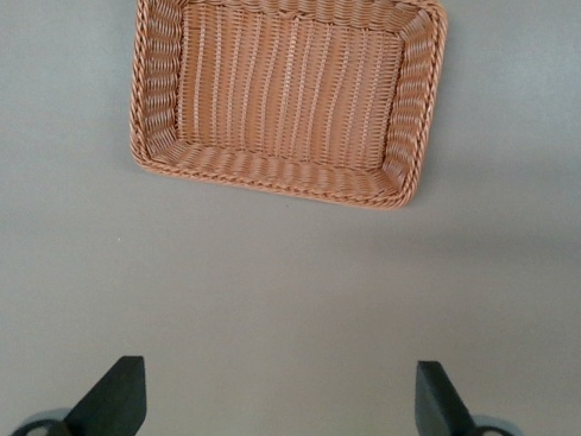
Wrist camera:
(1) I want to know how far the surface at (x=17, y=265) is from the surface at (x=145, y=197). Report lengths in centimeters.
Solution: Around 21.3 centimeters
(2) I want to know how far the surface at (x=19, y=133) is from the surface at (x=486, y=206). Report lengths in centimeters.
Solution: Around 62.3 centimeters
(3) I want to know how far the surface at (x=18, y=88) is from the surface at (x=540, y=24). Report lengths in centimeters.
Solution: Around 66.1 centimeters
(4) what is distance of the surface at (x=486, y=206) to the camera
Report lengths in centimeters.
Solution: Around 59.9 centimeters
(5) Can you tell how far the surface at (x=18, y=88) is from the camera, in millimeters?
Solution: Around 600 millimeters
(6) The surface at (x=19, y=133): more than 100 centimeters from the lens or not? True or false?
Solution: False
